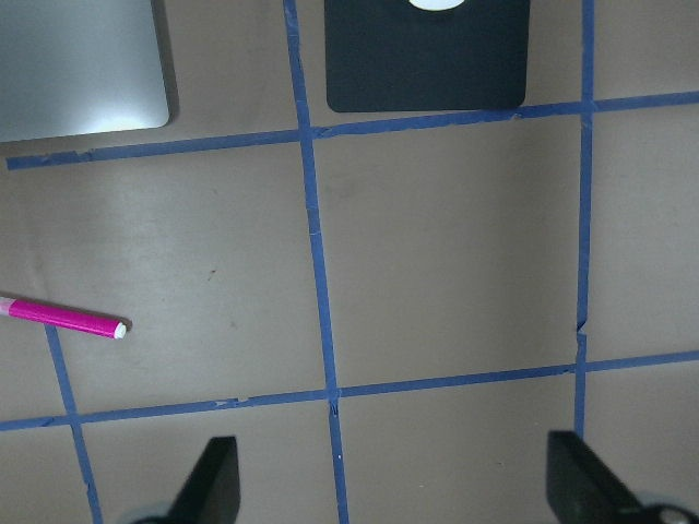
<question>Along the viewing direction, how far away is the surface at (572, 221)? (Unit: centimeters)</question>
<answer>The depth is 45.2cm.</answer>
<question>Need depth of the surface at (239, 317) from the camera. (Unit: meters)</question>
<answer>About 0.461m from the camera.</answer>
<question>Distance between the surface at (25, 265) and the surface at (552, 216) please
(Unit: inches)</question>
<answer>Estimated: 18.4in.</answer>
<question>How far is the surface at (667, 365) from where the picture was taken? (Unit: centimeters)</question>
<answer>The camera is 49.2cm from the surface at (667, 365).</answer>
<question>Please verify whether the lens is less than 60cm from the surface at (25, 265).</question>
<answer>yes</answer>
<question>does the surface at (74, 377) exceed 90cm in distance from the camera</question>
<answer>no</answer>
